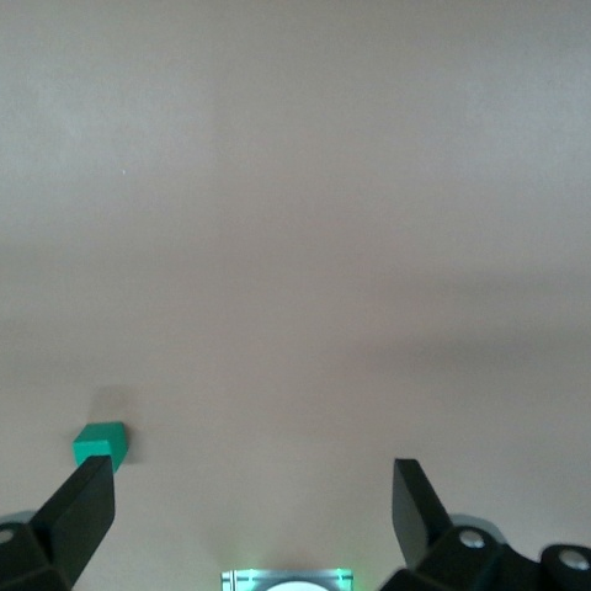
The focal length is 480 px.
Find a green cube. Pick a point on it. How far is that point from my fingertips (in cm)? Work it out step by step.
Where the fingertips would meet: pixel (258, 470), depth ≈ 16.4 cm
Green cube: pixel (99, 437), depth ≈ 61.2 cm
Ahead = object depth − fingertip depth = 61.2 − 16.4 = 44.8 cm
Right of the fingertips ≈ -23.6 cm
Down from the fingertips ≈ 12.1 cm
Total distance = √(ahead² + right² + down²) = √(44.8² + (-23.6)² + 12.1²) = 52.1 cm
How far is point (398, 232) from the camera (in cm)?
58.8
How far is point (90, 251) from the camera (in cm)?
58.7
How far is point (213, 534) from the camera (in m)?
0.697
